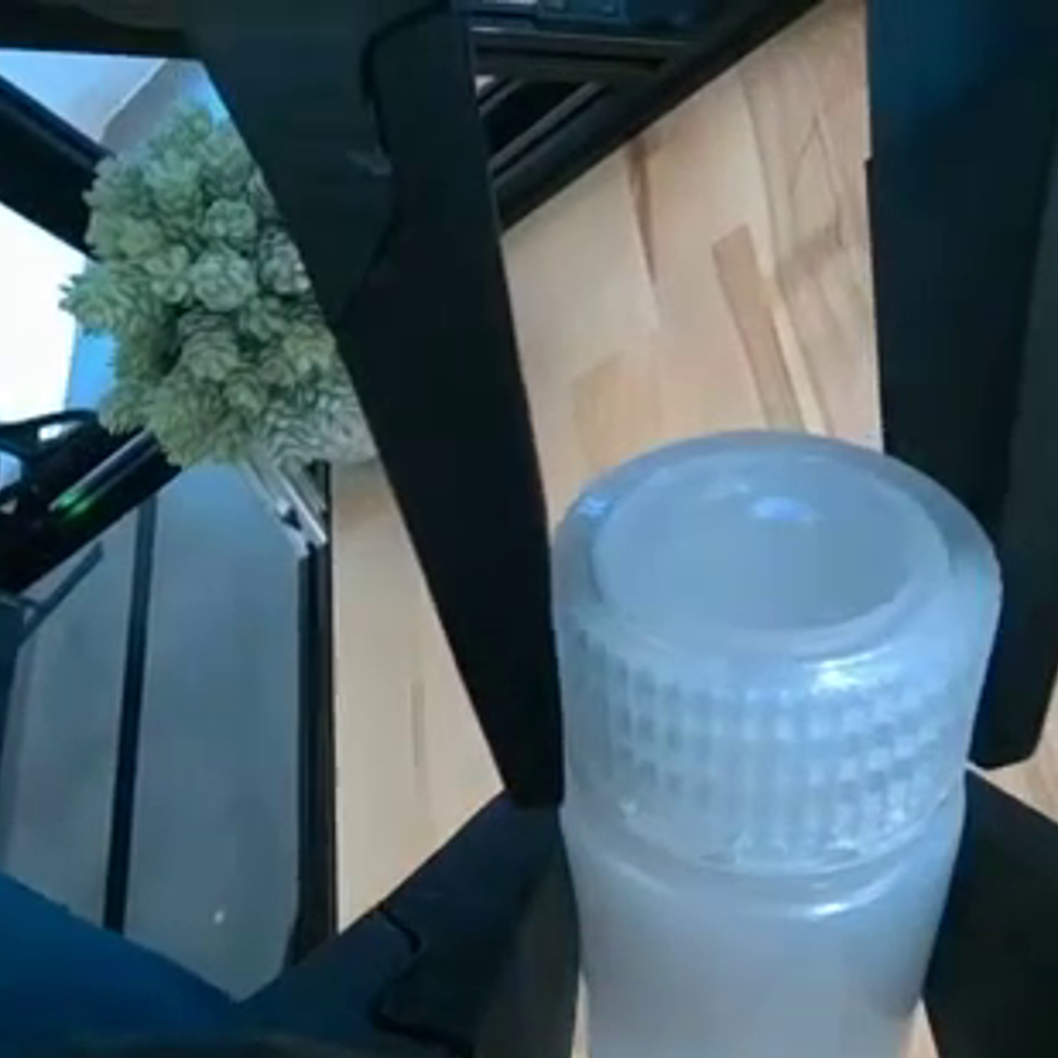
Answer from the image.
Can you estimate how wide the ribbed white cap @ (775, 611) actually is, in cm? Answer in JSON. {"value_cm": 3.0}
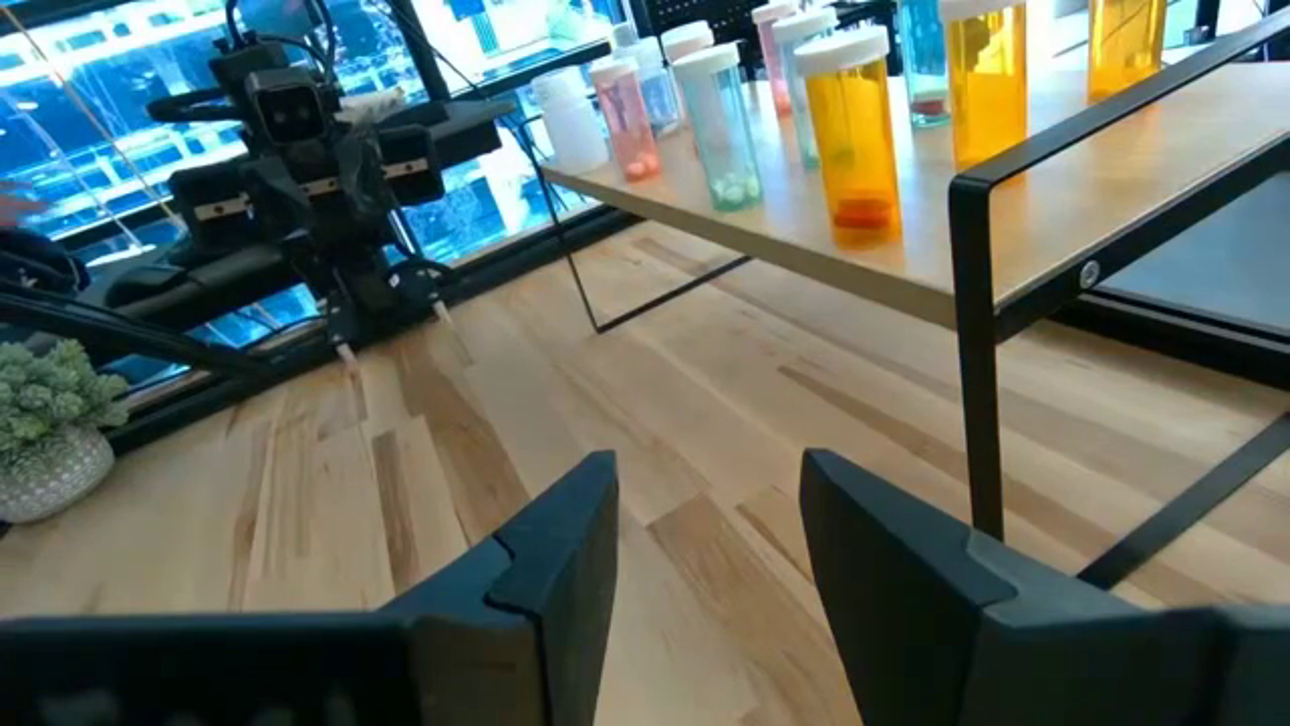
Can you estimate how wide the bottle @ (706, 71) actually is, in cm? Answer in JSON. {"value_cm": 2.2}
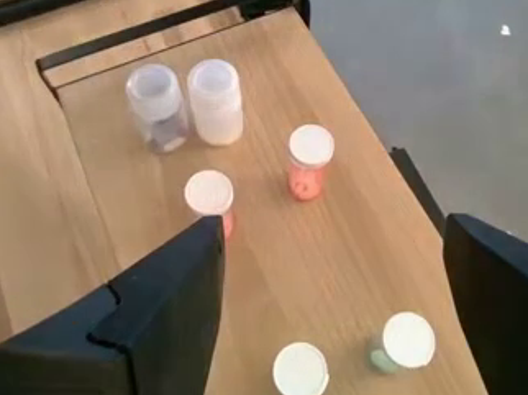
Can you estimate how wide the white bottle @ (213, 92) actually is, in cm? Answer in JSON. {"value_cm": 3.4}
